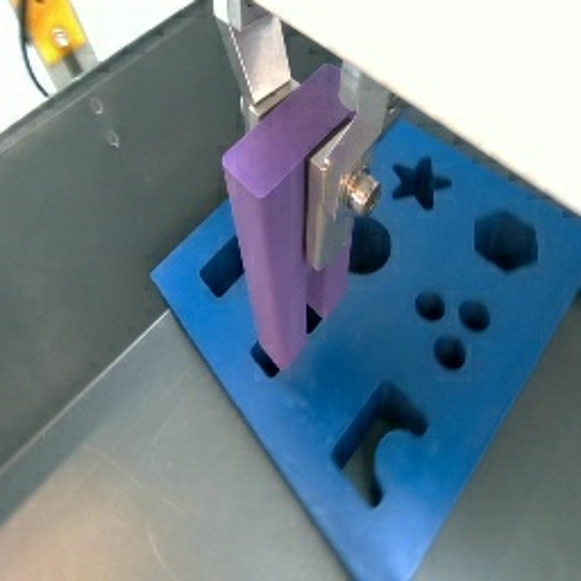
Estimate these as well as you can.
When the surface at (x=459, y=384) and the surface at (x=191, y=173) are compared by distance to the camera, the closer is the surface at (x=459, y=384).
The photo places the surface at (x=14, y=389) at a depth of 26.6cm.
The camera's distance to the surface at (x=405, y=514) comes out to 17.9cm.
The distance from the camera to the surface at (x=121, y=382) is 29.7cm.
